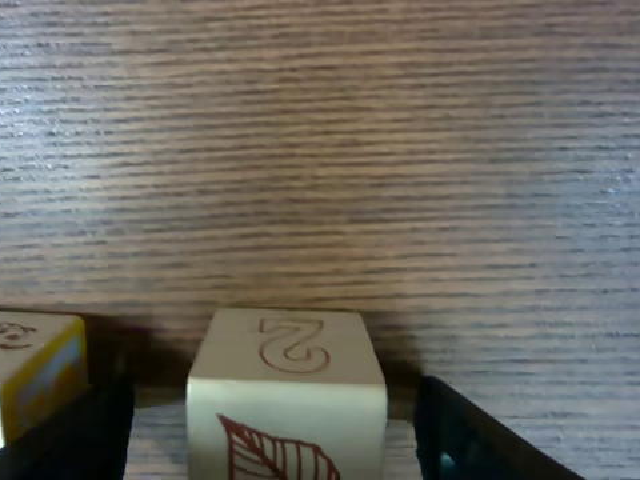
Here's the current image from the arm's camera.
[INFO] sensor-to-point at (x=432, y=198) distance: 91 mm
[INFO] the point at (x=90, y=158) distance to camera: 84 mm
[INFO] distance from camera to the point at (x=147, y=338): 93 mm
